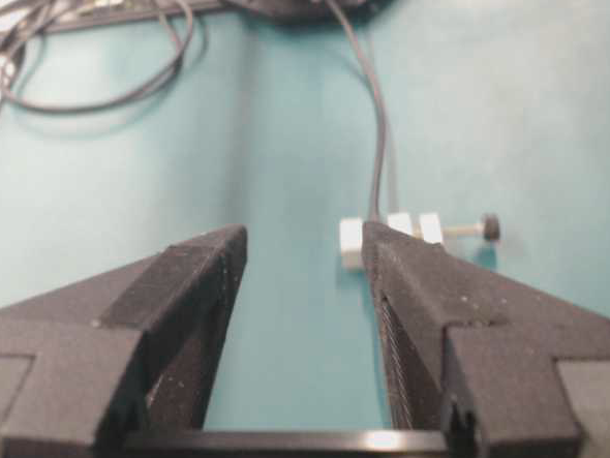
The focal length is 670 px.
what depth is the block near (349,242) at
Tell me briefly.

Looks like 43.0 cm.

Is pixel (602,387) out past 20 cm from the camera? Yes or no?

no

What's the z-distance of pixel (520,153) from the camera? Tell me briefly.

50.1 cm or so.

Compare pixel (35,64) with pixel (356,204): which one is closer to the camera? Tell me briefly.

Pixel (356,204), it seems.

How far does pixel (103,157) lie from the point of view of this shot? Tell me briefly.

Depth: 55.3 cm.

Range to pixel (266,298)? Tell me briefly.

42.4 cm.

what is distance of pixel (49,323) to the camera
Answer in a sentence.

It's 8.1 cm away.

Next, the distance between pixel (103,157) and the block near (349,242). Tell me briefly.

About 23.9 cm, straight-line.

